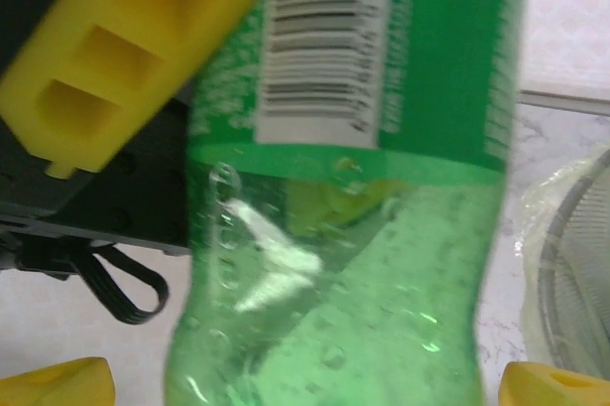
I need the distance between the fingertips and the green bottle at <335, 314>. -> about 3.2 centimeters
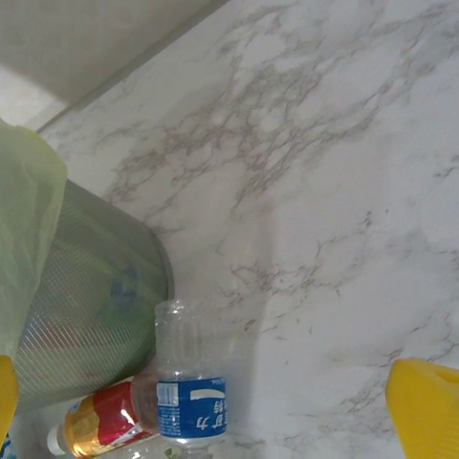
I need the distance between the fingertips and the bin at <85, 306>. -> about 22.0 centimeters
